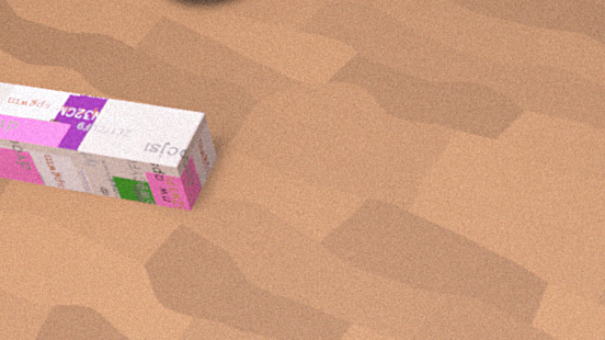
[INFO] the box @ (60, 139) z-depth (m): 0.588
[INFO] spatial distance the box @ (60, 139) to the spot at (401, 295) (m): 0.219
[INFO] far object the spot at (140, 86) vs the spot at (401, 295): spot at (140, 86)
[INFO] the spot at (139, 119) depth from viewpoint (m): 0.592
